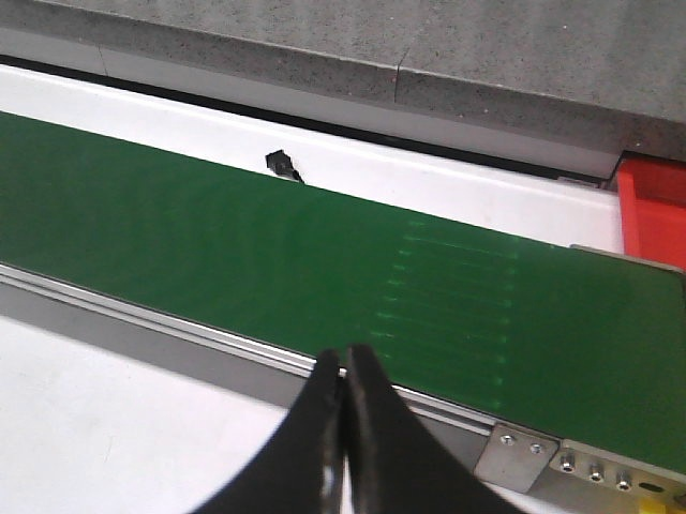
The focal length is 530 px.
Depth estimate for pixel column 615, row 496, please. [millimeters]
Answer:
299
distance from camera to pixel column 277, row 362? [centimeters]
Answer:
31.8
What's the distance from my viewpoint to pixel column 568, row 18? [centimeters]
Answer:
59.6
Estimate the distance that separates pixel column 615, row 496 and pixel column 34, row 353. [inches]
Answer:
15.3
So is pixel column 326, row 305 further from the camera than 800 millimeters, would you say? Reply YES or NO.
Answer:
NO.
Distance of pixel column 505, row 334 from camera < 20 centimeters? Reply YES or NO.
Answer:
NO.
